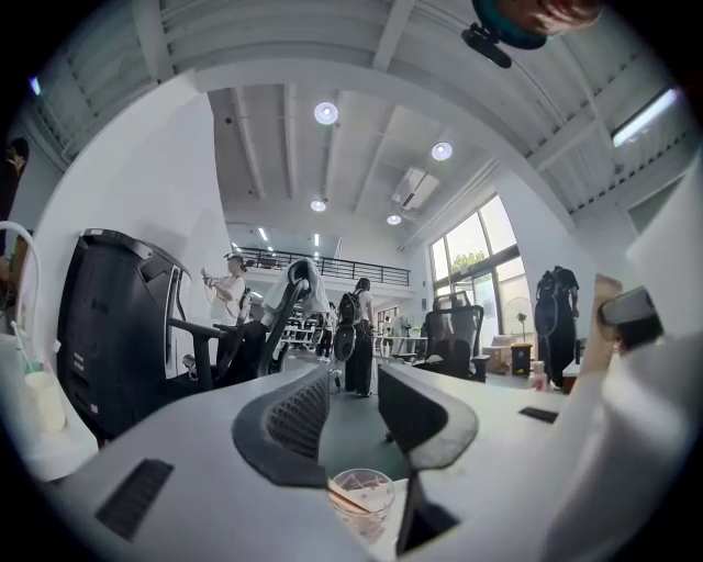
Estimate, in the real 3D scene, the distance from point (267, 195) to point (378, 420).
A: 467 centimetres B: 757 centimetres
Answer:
B: 757 centimetres
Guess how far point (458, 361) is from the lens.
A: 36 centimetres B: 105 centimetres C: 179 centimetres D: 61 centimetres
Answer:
B: 105 centimetres
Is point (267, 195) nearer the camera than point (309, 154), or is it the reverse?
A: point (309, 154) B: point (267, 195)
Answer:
A: point (309, 154)
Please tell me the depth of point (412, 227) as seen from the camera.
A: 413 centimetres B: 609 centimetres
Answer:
B: 609 centimetres
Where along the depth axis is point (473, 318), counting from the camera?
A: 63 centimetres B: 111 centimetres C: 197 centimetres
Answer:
B: 111 centimetres
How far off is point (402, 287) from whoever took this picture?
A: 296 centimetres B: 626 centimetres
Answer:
B: 626 centimetres
